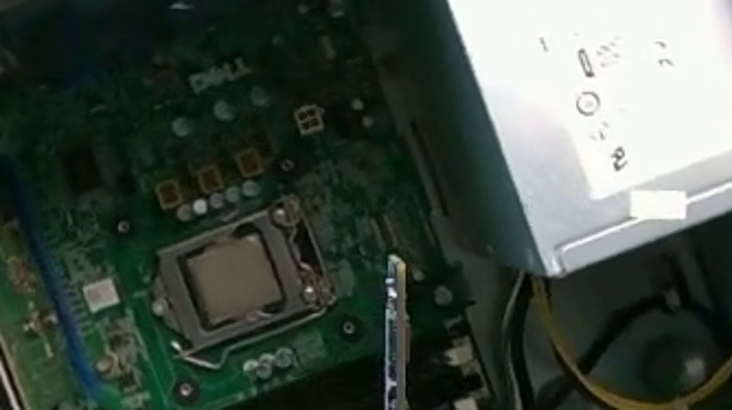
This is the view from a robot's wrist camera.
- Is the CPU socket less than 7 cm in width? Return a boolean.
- True
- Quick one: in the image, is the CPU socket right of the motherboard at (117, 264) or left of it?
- Right.
